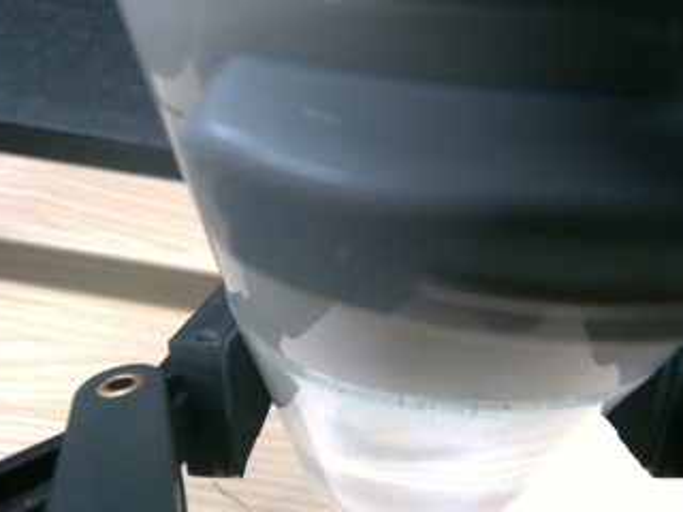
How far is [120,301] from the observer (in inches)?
14.07

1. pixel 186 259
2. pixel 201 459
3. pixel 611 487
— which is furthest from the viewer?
pixel 186 259

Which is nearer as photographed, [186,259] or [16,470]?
[16,470]

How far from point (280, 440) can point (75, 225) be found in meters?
0.26

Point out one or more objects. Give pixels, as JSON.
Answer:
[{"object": "cup", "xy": [466, 214]}]

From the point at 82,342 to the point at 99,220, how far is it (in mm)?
127

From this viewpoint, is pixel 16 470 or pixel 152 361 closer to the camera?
pixel 16 470

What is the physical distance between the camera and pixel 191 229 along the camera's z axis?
1.355 ft

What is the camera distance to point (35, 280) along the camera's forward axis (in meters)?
0.37

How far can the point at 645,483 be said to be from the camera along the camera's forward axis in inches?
10.39

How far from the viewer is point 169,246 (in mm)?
398

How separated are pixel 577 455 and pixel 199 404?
0.28m

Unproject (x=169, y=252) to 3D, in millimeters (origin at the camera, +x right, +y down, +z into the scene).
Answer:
(-139, -3, 393)

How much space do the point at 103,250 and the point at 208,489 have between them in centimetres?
21.8

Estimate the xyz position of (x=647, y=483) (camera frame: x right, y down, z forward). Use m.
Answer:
(0.186, 0.138, 0.264)

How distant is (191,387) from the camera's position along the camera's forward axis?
0.07 m

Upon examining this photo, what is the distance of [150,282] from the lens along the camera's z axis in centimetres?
37.1

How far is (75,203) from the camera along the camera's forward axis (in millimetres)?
432
